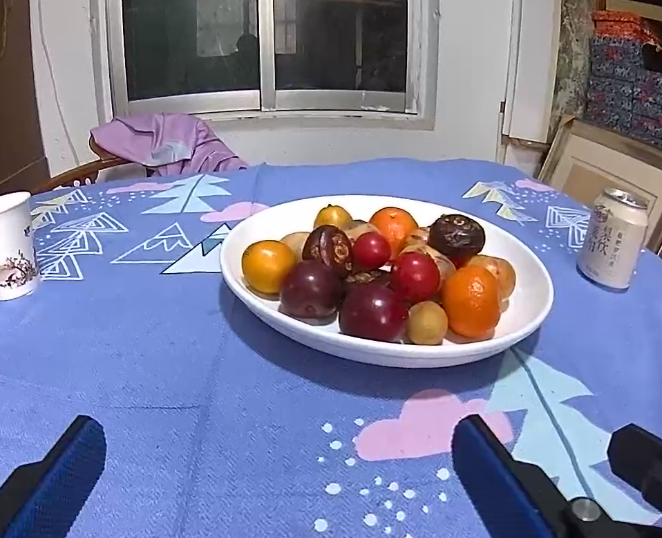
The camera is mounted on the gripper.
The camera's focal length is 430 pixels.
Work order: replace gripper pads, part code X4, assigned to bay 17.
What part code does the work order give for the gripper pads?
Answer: X4
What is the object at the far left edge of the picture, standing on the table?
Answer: A white cup with a printed design
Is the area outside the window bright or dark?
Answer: The area outside the window looks dark.
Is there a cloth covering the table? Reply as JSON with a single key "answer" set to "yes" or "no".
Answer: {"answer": "yes"}
How far is it from the fruit plate near (533, 288) over to the spot at pixel (534, 150), in m? Number only.
Answer: 1.49
